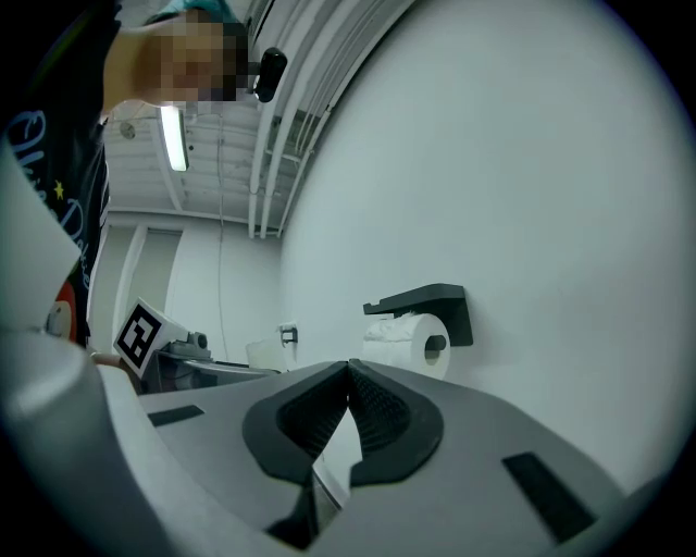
<question>Give the depth of point (357, 153) relative to the camera.</question>
<answer>About 61.8 cm.</answer>
<question>Give the depth of point (440, 146) relative to the camera.</question>
<answer>About 27.8 cm.</answer>
<question>Give the depth of point (424, 173) relative to the camera.</question>
<answer>About 32.0 cm.</answer>
